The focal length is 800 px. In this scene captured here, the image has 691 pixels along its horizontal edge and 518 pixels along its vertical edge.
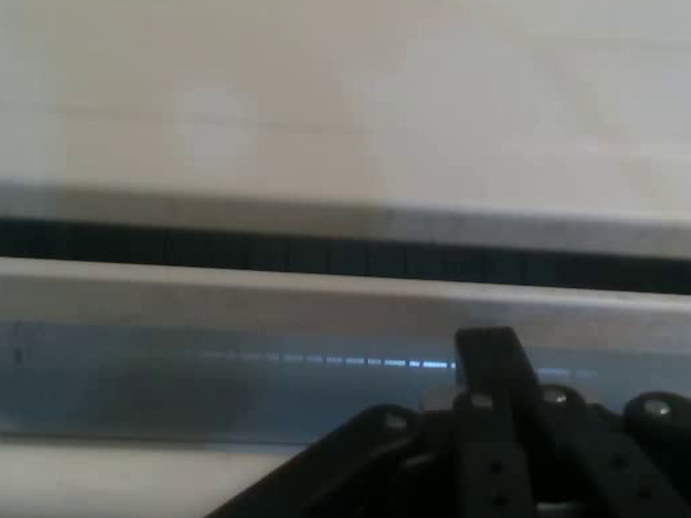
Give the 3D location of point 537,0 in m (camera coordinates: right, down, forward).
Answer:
(0.051, -0.068, 0.212)

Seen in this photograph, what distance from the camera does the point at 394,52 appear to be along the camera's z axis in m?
0.200

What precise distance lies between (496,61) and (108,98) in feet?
0.313

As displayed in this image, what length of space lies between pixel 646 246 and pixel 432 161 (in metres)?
0.055

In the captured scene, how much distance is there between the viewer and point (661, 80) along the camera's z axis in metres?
0.205

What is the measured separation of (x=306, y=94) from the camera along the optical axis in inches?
7.56

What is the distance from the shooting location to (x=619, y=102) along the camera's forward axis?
20.1cm

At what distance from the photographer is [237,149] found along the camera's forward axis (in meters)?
0.184

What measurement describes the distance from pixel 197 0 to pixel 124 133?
1.70 inches

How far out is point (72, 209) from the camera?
0.592 feet

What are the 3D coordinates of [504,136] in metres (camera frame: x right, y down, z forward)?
(0.038, -0.030, 0.192)

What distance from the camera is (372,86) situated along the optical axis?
19.5 centimetres

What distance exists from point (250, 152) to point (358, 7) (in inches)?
2.05

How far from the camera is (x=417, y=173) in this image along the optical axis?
185 millimetres

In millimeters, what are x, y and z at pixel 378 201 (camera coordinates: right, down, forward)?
(7, -13, 182)

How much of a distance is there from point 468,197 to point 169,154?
69 mm

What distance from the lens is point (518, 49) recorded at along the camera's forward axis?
0.671 feet

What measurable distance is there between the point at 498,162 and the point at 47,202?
103mm
